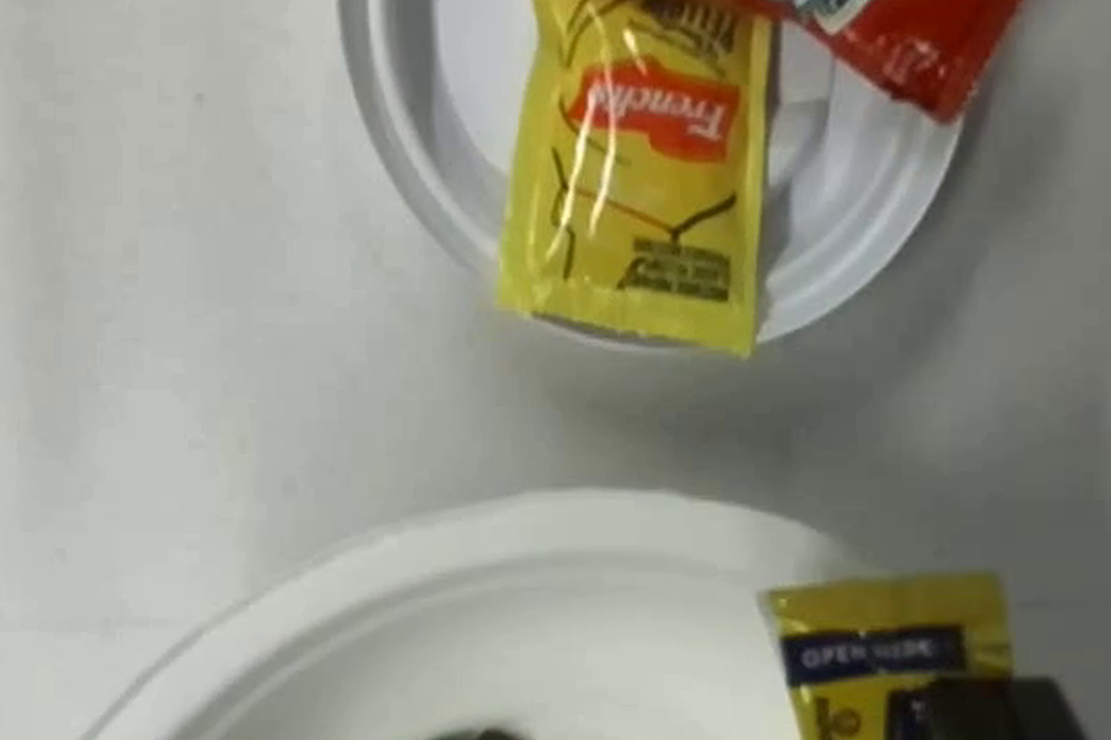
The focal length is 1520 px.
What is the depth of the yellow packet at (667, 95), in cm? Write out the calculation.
Real span ≈ 3.4 cm
Edges: (526, 81), (769, 106)
Apparent span = √((769 − 526)² + (106 − 81)²) = 244 px
Distance from the camera = focal length × real span ÷ apparent span = 1520 × 3.4 ÷ 244 = 21.2 cm
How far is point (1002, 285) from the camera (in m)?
0.249
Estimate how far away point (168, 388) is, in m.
0.217
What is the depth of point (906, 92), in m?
0.219
